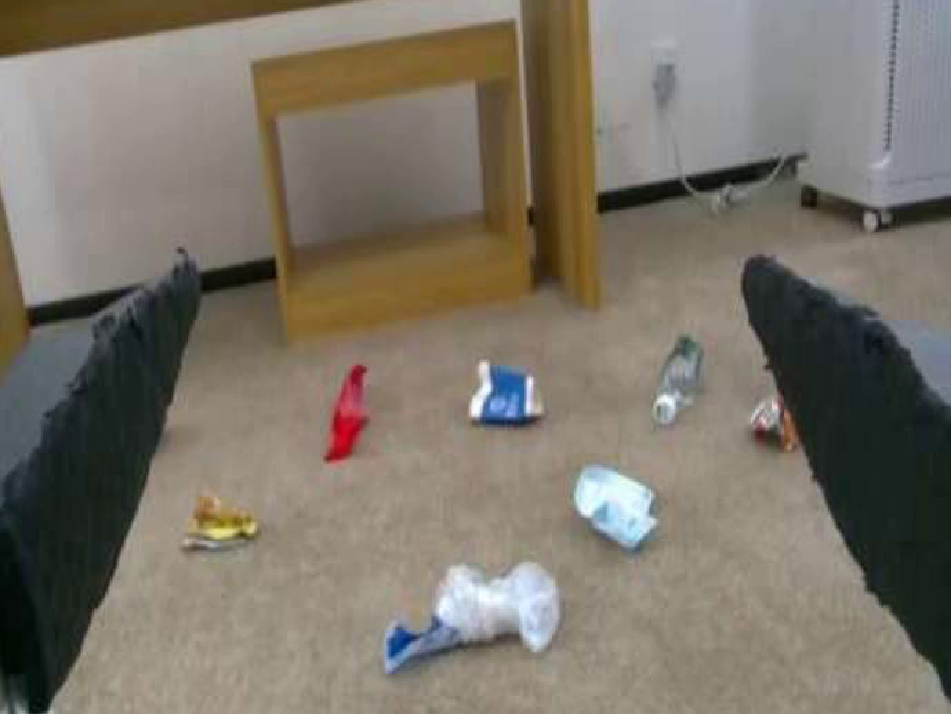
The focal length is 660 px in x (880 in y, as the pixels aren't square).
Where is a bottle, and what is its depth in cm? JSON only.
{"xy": [679, 379], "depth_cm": 105.4}
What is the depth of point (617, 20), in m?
1.958
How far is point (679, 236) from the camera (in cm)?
175.0
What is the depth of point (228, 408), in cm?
126.9
